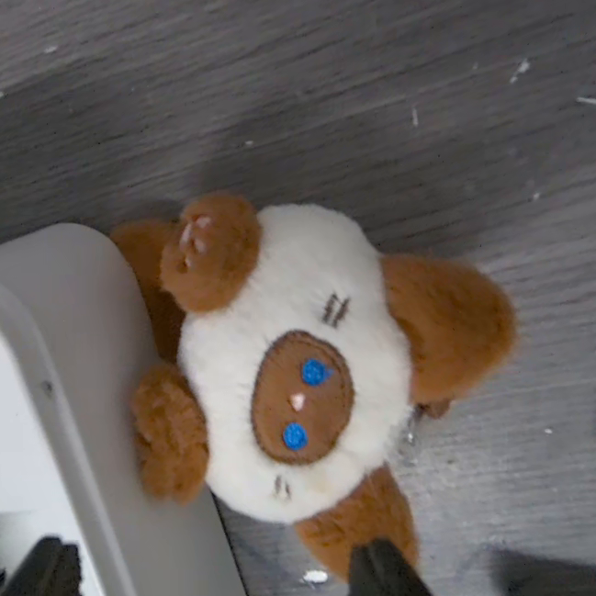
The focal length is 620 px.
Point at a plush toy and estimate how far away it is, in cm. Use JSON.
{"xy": [321, 337], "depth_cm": 13.6}
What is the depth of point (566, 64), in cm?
14.6
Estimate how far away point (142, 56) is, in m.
0.17
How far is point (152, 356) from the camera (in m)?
0.17
